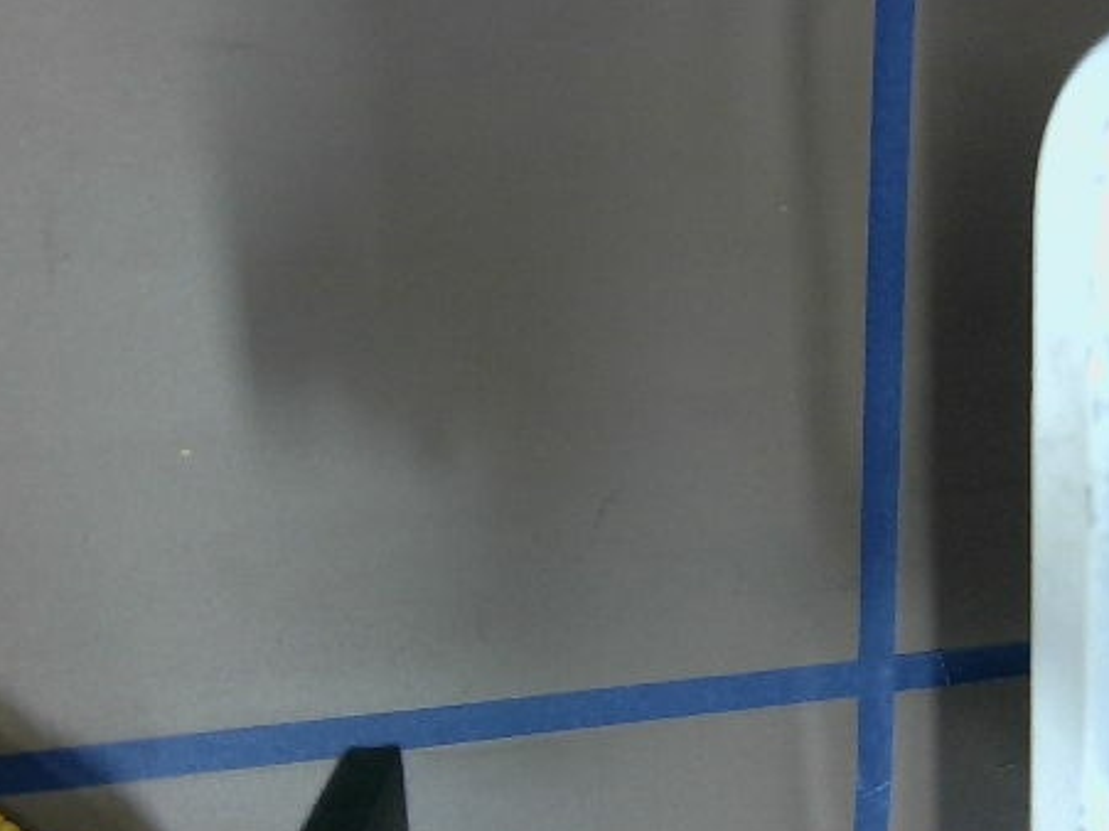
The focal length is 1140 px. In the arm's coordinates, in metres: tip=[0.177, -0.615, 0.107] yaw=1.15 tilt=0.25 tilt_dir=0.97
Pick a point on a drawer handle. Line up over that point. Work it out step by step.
Drawer handle: pixel (1085, 500)
Going straight down, the gripper lands at: (596, 528)
Gap right in the image ≈ 0.035 m
Gap up in the image ≈ 0.042 m
Image right, in the arm's axes = (cos(yaw), sin(yaw)) = (cos(1.15), sin(1.15)) = (0.408, 0.913)
Image up, in the arm's axes = (-sin(yaw), cos(yaw)) = (-0.913, 0.408)
Move = gap right × image right + gap up × image up = 0.035 × (0.408, 0.913) + 0.042 × (-0.913, 0.408) = (-0.024, 0.049) m
Target = tip + move = (0.177, -0.615) + (-0.024, 0.049) = (0.153, -0.566) m
Distance to move = √((-0.024)² + 0.049²) = 0.055 m
Lined up before moving (within 0.02 m)? 0.055 ≥ 0.02, so no
